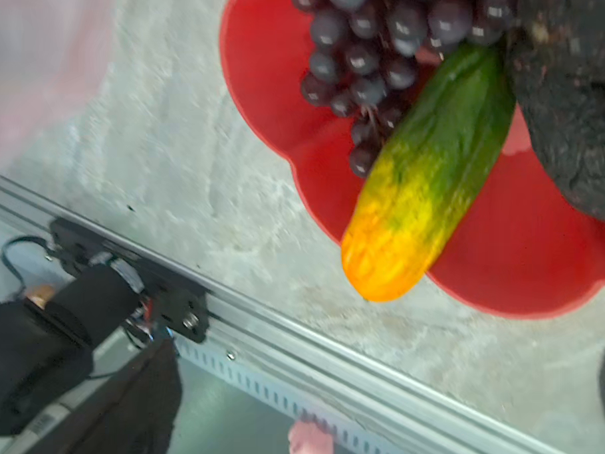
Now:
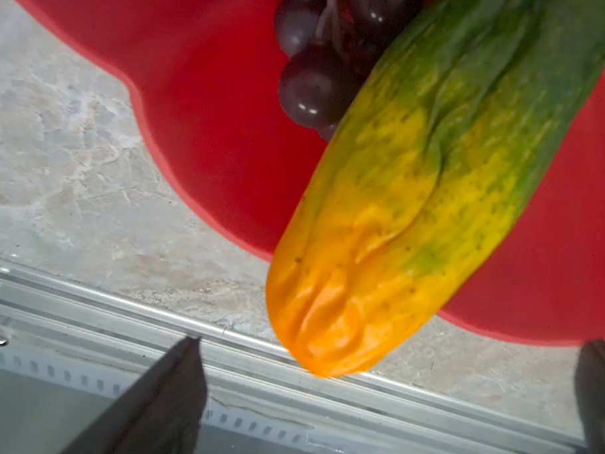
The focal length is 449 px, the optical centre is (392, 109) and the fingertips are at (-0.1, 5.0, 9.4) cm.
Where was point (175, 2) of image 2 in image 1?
[309, 127]
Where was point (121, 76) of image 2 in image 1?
[287, 159]
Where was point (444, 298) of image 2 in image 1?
[409, 246]
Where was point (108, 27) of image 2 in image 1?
[283, 139]
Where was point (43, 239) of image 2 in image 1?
[257, 275]
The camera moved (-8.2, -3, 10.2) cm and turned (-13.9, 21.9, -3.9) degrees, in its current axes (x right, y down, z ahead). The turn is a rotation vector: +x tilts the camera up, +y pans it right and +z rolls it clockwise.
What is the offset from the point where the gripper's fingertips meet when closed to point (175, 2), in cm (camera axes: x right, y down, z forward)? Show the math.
Match in image 1: (309, 127)
Lens distortion: small
Without the rotation = (309, 127) rotated by (13.9, -21.9, 3.9) degrees = (105, -4)
Parallax in x = 105 - 175 = -70 px
Pixels from centre = 105 - 392 = -287 px
Depth = (focal length * move right - pixels from centre * move ahead) / parallax = (449 * (-8.2) - (-287) * 10.2) / (-70) = (-3681.8 - (-2927.4)) / (-70) = -754.4 / (-70) = 10.8 cm
Right of the camera ≈ -5.1 cm
Down from the camera ≈ -2.4 cm
From the fingertips = (right, down, depth) - fingertips = (-5.1, -2.4, 10.8) - (-0.1, 5.0, 9.4) = (-5.0, -7.4, 1.4) cm
Between the fingers? no
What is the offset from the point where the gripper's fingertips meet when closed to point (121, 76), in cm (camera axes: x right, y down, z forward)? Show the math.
Match in image 1: (287, 159)
Lens distortion: small
Without the rotation = (287, 159) rotated by (13.9, -21.9, 3.9) degrees = (75, 32)
Parallax in x = 75 - 121 = -46 px
Pixels from centre = 75 - 392 = -317 px
Depth = (focal length * move right - pixels from centre * move ahead) / parallax = (449 * (-8.2) - (-317) * 10.2) / (-46) = (-3681.8 - (-3233.4)) / (-46) = -448.4 / (-46) = 9.7 cm
Right of the camera = (x - centre x) * depth / focal length = (121 - 392) * 9.7 / 449 = -5.9 cm
Down from the camera = (y - centre y) * depth / focal length = (76 - 109) * 9.7 / 449 = -0.7 cm
From the fingertips = (right, down, depth) - fingertips = (-5.9, -0.7, 9.7) - (-0.1, 5.0, 9.4) = (-5.8, -5.7, 0.3) cm
Between the fingers? no
